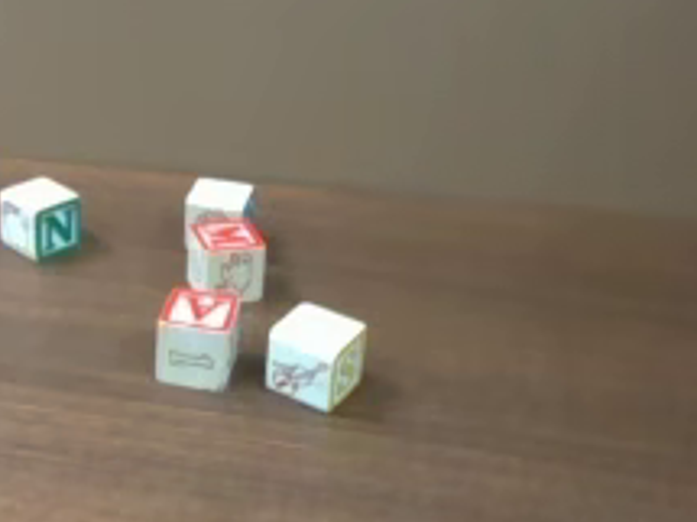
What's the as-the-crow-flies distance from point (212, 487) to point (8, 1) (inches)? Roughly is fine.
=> 13 in
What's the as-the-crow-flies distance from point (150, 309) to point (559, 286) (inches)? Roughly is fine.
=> 8 in
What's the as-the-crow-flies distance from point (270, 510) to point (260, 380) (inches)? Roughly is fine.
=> 3 in
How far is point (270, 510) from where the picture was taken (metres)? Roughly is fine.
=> 0.38 m
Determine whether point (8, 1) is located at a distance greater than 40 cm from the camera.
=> yes
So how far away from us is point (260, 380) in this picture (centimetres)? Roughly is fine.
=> 45 cm
